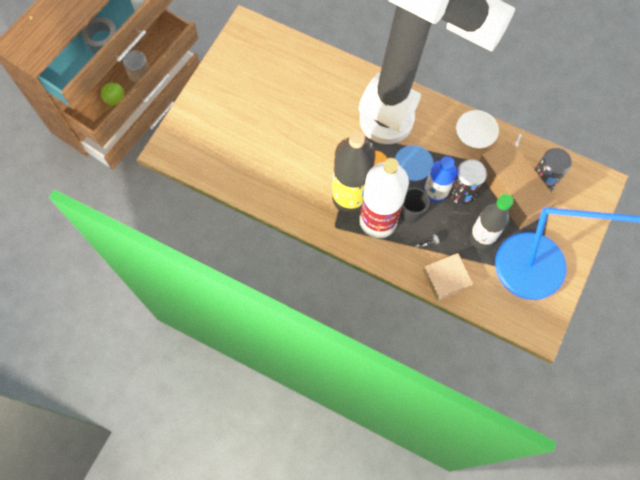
[request] Do you think the bowl at (477, 129) or the surface at (392, 441) is closer to the camera? Return JSON.
[reply] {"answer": "bowl at (477, 129)"}
[request] How far into the scene is the bottle at (491, 223), counting from the camera, in m? Return JSON.
[reply] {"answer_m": 1.59}
[request] Which of the surface at (553, 282) and the surface at (501, 426) is at the greater distance from the camera? Return JSON.
[reply] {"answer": "surface at (553, 282)"}
[request] Let me know the depth of the can at (468, 182). Report lengths in m. Return JSON.
[reply] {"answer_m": 1.65}
[request] Estimate the real-world distance between the bottle at (491, 223) and the can at (468, 182). Report lengths in m. Return JSON.
[reply] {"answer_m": 0.12}
[request] Camera-to-surface at (551, 269) range, in m? Return JSON.
[reply] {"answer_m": 1.69}
[request] Depth estimate for the surface at (501, 252), please. Report lengths in m. Return JSON.
[reply] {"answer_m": 1.70}
